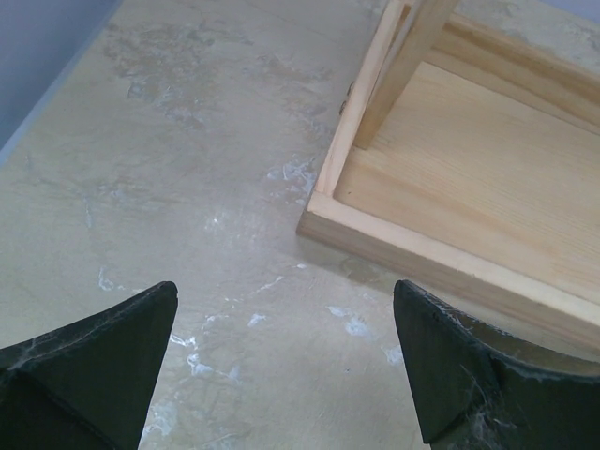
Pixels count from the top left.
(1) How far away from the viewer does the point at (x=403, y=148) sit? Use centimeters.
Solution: Around 32.3 cm.
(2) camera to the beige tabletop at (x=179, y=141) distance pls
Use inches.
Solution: Roughly 11.6 in from the viewpoint.
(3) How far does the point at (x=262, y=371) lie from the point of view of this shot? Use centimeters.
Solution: Roughly 24.7 cm.
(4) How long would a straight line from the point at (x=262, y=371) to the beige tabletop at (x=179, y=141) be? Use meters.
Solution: 0.190 m or so.
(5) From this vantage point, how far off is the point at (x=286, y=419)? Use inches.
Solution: 9.4 in or so.
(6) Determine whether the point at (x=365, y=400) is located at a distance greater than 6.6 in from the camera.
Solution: Yes
